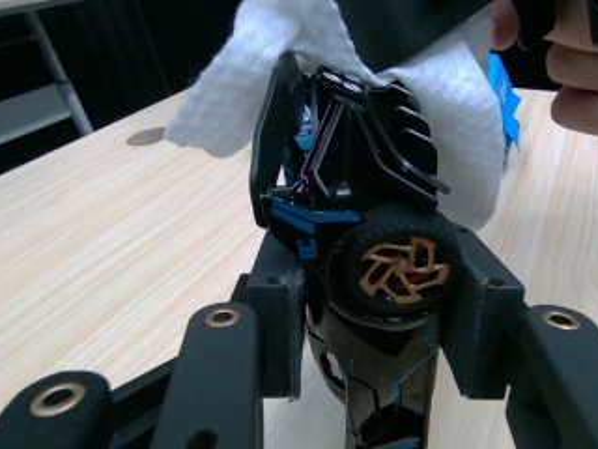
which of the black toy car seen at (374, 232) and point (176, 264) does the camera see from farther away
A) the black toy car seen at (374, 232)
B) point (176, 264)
B
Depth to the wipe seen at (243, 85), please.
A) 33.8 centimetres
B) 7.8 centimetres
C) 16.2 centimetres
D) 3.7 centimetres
B
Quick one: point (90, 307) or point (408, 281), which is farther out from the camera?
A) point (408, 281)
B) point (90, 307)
B
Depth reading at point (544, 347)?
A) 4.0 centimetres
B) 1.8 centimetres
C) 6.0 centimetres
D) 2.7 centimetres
C
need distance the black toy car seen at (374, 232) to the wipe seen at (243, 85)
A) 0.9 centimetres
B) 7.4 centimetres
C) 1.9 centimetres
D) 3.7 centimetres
D
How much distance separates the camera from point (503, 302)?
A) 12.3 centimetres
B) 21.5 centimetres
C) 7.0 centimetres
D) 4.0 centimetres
C
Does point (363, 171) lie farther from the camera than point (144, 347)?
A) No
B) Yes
A
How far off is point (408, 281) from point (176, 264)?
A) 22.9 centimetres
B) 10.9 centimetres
A
